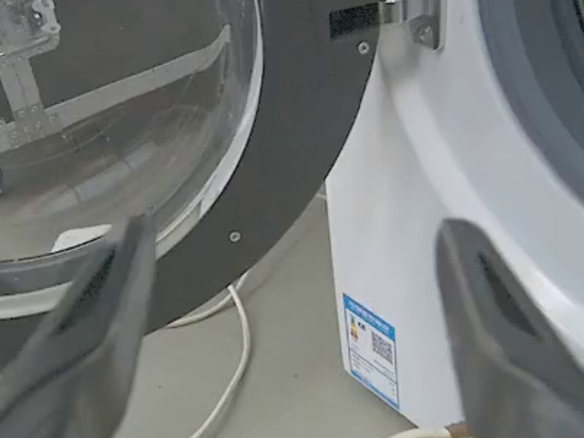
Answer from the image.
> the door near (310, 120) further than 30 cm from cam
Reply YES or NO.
YES
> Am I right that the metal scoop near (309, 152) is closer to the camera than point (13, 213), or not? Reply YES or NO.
I can't answer that: there isn't a metal scoop in the photo.
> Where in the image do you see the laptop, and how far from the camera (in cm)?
There isn't a laptop in this view.
